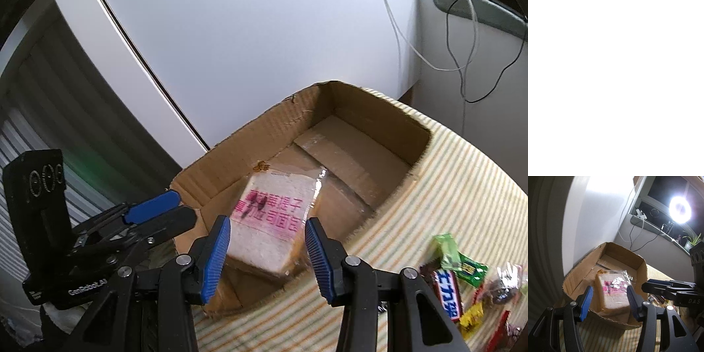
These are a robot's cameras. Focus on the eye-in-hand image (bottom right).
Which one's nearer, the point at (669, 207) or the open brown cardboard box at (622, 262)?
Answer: the open brown cardboard box at (622, 262)
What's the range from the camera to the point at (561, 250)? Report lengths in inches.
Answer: about 3.9 inches
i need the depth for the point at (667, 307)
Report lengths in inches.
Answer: about 2.5 inches
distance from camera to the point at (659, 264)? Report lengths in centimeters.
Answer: about 75.3 centimeters
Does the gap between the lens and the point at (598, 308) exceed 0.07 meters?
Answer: yes
